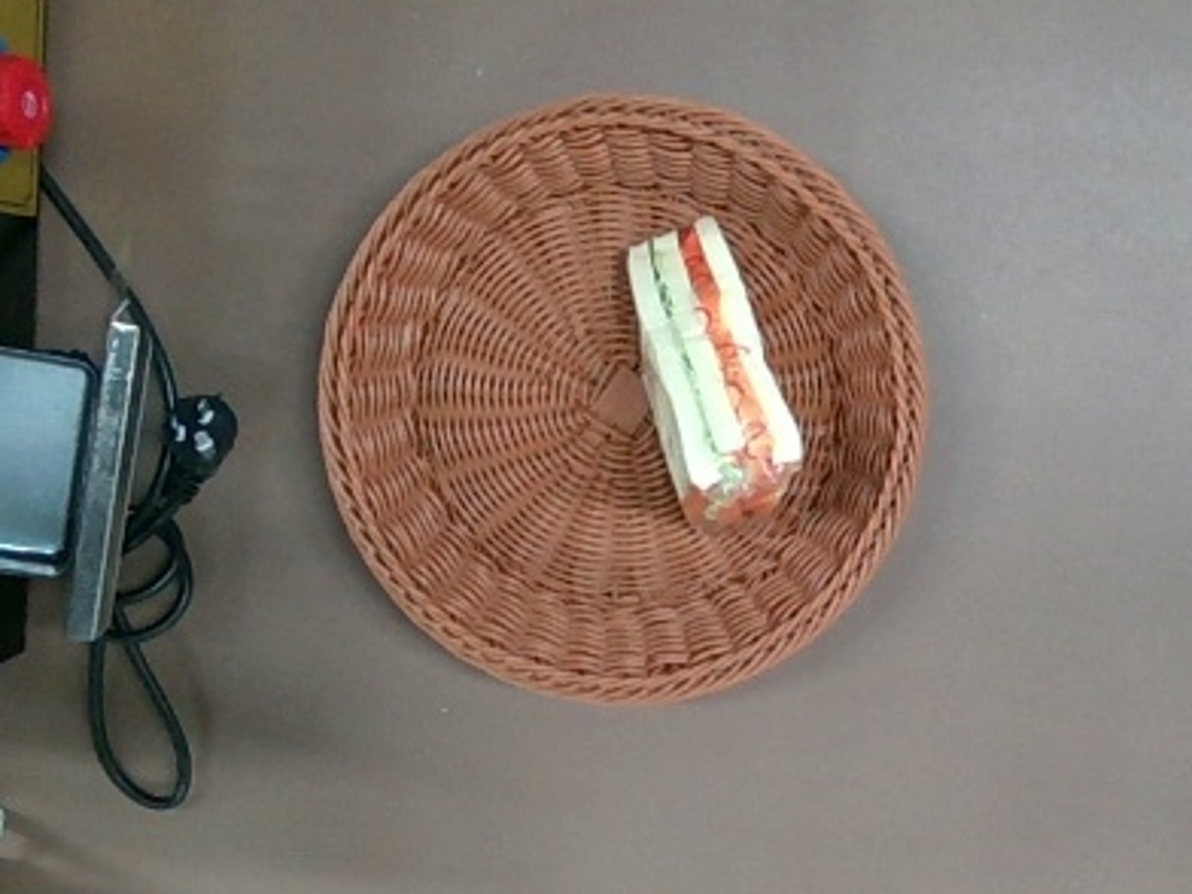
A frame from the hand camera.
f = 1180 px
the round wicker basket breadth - 293 mm.
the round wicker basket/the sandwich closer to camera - The sandwich.
